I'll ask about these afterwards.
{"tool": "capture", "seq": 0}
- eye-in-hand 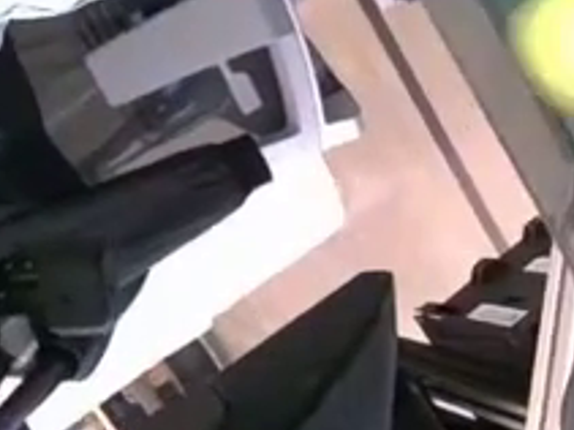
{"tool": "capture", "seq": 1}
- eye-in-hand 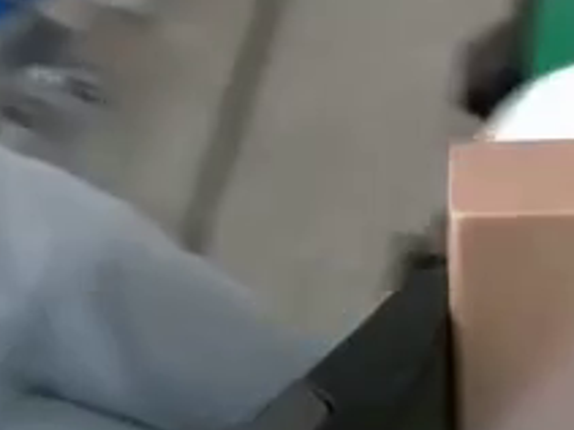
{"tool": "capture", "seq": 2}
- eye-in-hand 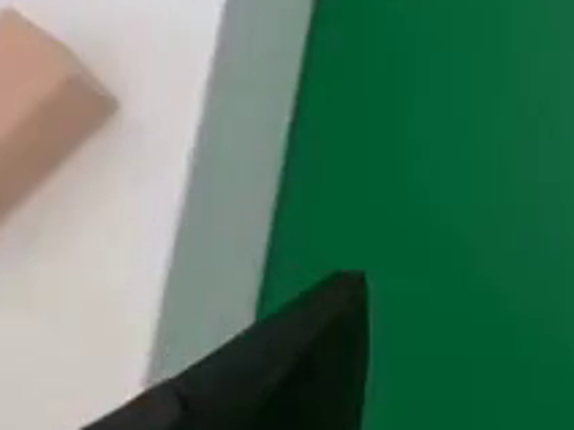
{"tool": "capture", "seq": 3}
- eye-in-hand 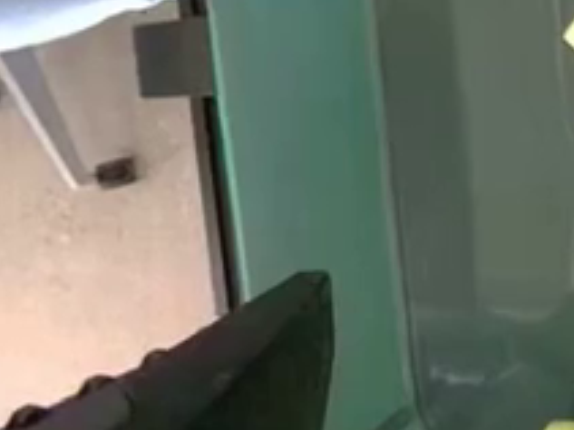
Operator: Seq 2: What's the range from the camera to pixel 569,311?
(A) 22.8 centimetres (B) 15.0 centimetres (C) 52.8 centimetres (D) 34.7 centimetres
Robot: A
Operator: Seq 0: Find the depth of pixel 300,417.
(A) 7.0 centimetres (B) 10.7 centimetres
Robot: A
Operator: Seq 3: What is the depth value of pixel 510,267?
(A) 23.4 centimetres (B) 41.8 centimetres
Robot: A
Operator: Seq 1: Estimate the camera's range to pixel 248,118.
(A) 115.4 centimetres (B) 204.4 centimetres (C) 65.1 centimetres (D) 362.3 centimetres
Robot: B
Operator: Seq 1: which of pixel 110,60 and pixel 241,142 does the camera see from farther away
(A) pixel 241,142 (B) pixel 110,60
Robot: B
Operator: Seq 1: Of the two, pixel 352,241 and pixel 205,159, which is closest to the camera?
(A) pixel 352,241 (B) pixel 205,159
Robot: A
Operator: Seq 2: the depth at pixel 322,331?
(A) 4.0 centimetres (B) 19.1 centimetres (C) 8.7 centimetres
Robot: C
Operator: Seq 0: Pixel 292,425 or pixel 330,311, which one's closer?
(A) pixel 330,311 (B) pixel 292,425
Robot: B
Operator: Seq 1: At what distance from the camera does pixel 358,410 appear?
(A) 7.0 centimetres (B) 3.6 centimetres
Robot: A
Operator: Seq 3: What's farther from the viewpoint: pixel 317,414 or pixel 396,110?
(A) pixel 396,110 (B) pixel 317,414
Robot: A
